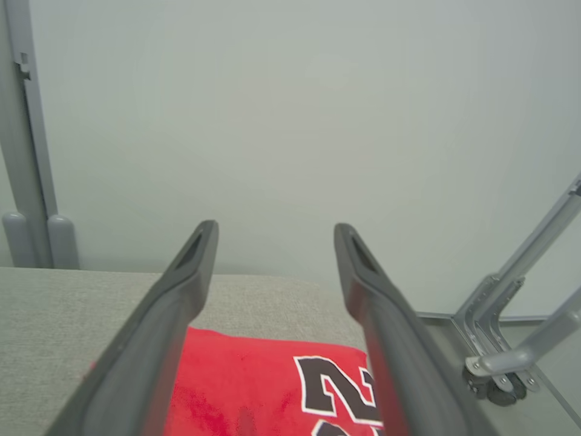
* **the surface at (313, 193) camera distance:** 0.57 meters.
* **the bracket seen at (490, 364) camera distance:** 0.63 meters.
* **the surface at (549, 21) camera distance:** 0.46 meters.
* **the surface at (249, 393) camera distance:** 0.19 meters.
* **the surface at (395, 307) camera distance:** 0.07 meters.
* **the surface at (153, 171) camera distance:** 0.48 meters.
